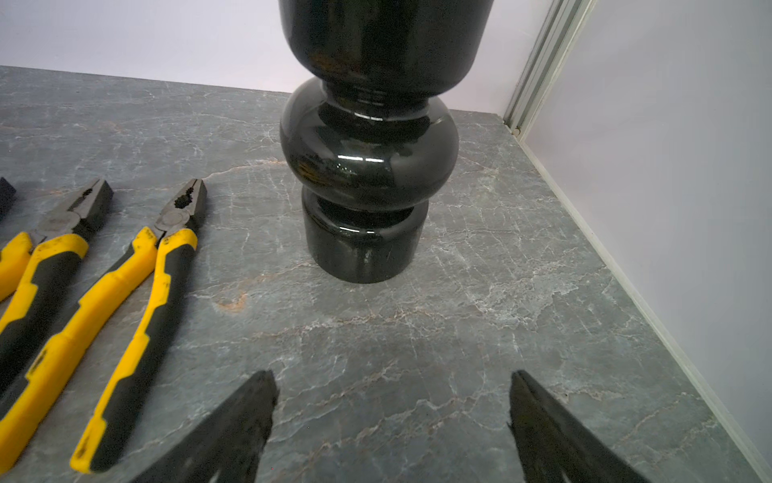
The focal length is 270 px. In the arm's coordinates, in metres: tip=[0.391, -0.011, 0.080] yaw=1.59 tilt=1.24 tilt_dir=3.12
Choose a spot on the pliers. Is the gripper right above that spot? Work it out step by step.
Pliers: at (162, 247)
Where the gripper would land: (374, 432)
Offset right in the picture ≈ -0.145 m
Offset up in the picture ≈ 0.087 m
Picture right, in the arm's axes = (cos(yaw), sin(yaw)) = (cos(1.59), sin(1.59)) = (-0.019, 1.000)
Picture up, in the arm's axes = (-sin(yaw), cos(yaw)) = (-1.000, -0.019)
Move = offset right × picture right + offset up × picture up = -0.145 × (-0.019, 1.000) + 0.087 × (-1.000, -0.019) = (-0.084, -0.147) m
Goal = tip + move = (0.391, -0.011) + (-0.084, -0.147) = (0.307, -0.158) m
Distance to move = √((-0.084)² + (-0.147)²) = 0.169 m
Lined up (within 0.02 m)? 0.169 ≥ 0.02, so no
